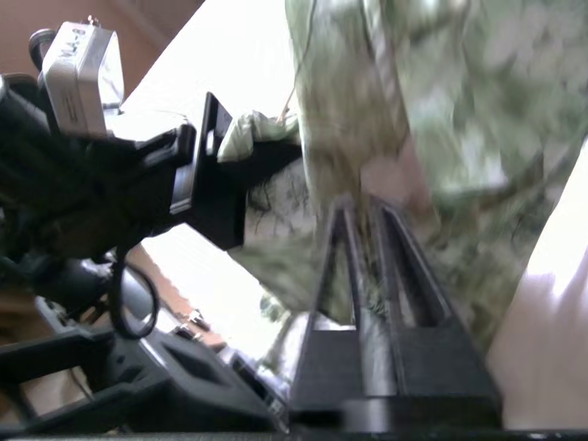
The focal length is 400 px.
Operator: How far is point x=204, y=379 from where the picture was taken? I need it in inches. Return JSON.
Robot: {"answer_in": 19.8}
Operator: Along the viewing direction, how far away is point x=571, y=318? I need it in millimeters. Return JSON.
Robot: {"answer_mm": 440}
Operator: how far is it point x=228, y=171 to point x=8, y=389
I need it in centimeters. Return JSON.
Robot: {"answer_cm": 28.9}
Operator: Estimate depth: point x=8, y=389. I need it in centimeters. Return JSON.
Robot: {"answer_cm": 36.1}
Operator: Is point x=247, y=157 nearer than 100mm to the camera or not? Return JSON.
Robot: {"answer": false}
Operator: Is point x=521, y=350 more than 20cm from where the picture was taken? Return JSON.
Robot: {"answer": true}
